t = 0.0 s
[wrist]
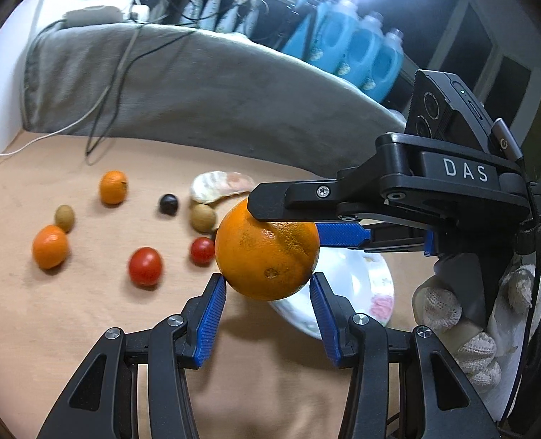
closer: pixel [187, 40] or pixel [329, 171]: Pixel [187, 40]
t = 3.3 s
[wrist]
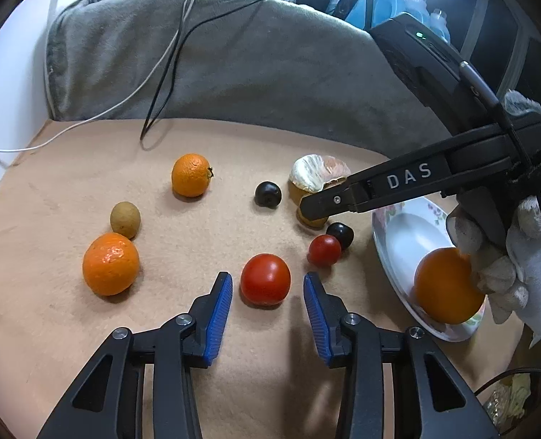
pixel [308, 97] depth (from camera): 271 mm
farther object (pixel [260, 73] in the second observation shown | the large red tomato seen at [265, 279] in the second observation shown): Pixel [260, 73] in the second observation shown
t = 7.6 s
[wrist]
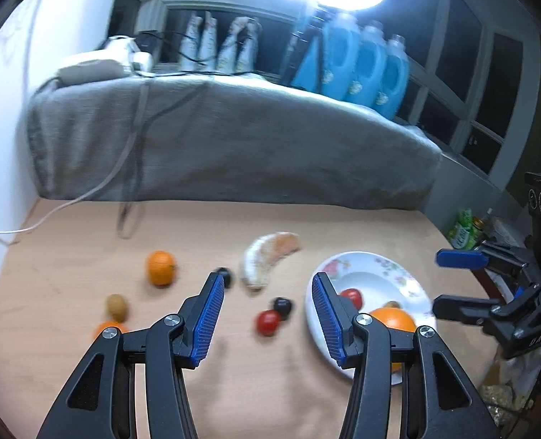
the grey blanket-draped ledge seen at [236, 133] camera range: 285 mm
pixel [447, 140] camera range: 1358 mm
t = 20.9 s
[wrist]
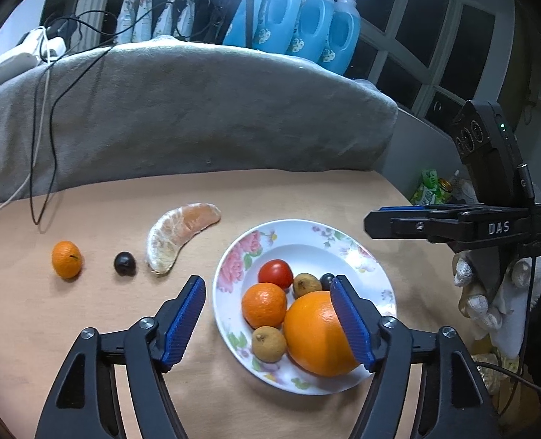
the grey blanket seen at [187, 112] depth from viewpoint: 244 mm
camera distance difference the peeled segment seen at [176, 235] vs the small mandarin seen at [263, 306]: 56 mm
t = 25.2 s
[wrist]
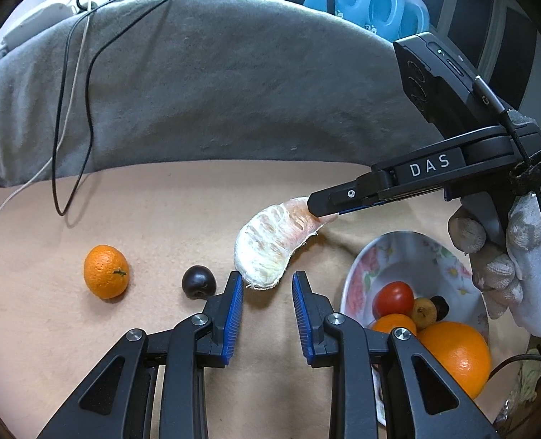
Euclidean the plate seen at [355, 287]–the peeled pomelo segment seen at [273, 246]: 65 mm
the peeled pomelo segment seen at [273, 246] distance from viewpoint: 140 mm
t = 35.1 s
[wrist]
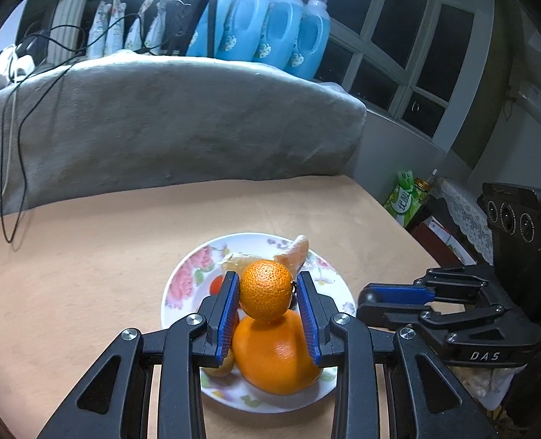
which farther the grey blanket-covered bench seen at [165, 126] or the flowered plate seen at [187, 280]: The grey blanket-covered bench
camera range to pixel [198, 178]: 331 mm
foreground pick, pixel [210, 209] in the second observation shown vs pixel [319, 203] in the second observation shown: Pixel [319, 203] in the second observation shown
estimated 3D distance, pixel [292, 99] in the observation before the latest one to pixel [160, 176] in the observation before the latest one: 161 mm
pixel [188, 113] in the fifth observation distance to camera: 193 mm
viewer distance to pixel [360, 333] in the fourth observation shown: 74 mm
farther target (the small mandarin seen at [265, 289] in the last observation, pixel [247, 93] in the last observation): Pixel [247, 93] in the last observation
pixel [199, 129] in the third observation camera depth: 268 mm
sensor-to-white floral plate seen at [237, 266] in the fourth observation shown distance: 197 mm
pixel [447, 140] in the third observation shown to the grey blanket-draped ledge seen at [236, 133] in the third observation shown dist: 1992 mm
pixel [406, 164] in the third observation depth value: 384 mm
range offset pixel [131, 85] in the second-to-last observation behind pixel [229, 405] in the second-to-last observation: 54 mm
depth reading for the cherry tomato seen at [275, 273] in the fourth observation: 193 mm
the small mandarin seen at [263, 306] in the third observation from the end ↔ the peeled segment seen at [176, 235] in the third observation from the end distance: 118 mm
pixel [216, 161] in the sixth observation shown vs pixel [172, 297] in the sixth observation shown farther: Pixel [216, 161] in the sixth observation shown
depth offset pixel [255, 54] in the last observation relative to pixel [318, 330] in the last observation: 385 mm
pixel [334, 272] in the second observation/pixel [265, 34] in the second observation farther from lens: Pixel [265, 34] in the second observation
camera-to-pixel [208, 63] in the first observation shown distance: 244 mm
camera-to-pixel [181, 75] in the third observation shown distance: 230 mm
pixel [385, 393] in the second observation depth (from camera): 102 mm
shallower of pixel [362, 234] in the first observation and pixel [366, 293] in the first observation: Pixel [362, 234] in the first observation
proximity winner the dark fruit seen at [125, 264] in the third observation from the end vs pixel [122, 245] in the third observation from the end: The dark fruit seen at [125, 264] in the third observation from the end
